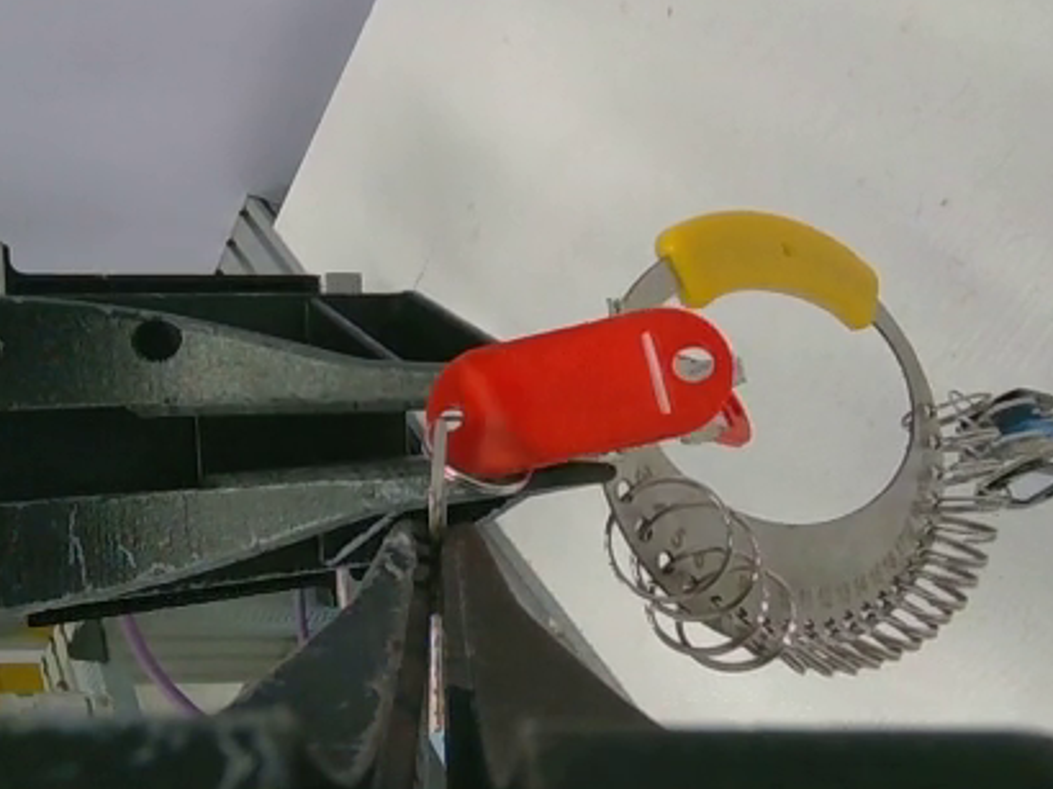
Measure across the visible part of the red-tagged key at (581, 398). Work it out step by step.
Physical size ≈ 2.1 cm
Edges: (566, 330), (595, 455)
Apparent size = √((595 - 566)² + (455 - 330)²) = 128 px
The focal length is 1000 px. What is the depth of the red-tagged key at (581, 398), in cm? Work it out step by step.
Depth = focal length · physical size / apparent size = 1000 · 2.1 / 128 = 16.4 cm
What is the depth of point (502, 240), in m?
0.590
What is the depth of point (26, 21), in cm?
69.7
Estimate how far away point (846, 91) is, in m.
0.428
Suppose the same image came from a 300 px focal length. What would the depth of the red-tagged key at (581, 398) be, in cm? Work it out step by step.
Depth = focal length · physical size / apparent size = 300 · 2.1 / 128 = 4.9 cm
